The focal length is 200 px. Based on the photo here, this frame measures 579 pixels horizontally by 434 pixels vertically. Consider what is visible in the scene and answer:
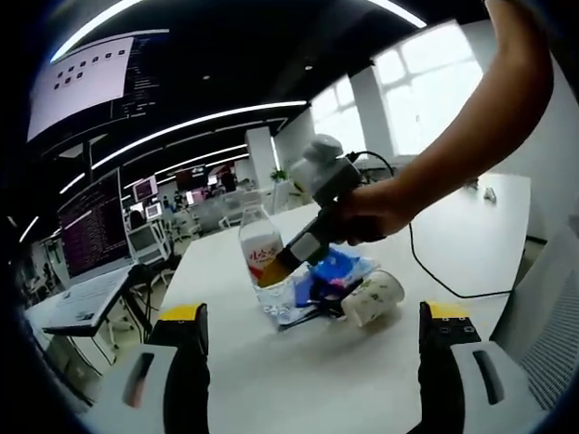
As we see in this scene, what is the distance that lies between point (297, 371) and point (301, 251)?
0.17 m

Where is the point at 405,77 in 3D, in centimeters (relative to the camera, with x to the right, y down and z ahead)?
(160.3, -205.6, 193.8)

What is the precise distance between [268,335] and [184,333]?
0.26 meters

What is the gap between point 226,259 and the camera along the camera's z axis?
2.229ft

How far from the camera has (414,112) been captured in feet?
6.80

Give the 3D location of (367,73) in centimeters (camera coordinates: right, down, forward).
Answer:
(123.8, -244.4, 248.2)

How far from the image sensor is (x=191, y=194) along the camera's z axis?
3239 mm

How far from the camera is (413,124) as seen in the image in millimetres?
2191

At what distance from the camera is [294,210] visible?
48.24 inches

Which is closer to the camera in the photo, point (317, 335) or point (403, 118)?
point (317, 335)

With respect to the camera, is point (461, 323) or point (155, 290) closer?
point (461, 323)

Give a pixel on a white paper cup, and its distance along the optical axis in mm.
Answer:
(373, 297), 246 mm

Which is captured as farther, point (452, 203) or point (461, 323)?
point (452, 203)

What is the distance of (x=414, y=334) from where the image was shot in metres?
0.20

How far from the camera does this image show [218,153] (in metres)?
5.83

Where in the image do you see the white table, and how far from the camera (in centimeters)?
[362,384], 16.0 centimeters

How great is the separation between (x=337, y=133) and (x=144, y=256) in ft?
13.71

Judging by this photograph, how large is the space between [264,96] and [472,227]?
445.7 centimetres

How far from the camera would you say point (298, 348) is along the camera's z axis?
0.819 feet
